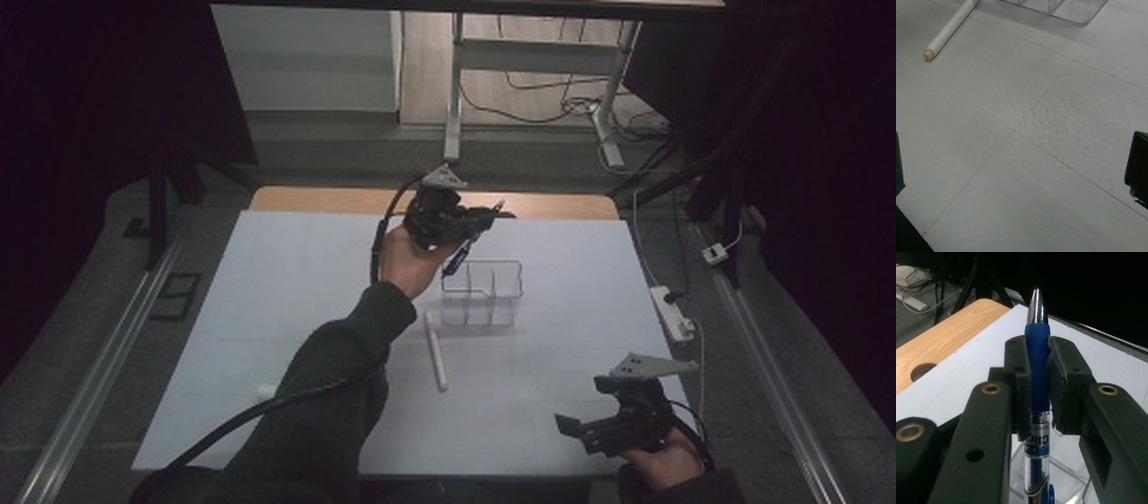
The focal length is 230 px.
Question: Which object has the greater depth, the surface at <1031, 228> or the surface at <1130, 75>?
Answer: That would be the surface at <1130, 75>.

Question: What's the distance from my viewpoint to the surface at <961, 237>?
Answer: 16.0 centimeters.

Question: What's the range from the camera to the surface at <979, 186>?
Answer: Estimated at 17.7 centimeters.

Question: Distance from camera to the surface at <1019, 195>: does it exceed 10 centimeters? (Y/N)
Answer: Y.

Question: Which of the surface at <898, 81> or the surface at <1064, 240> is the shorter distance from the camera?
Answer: That's the surface at <1064, 240>.

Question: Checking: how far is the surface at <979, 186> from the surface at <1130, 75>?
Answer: Straight line: 16.1 centimeters.

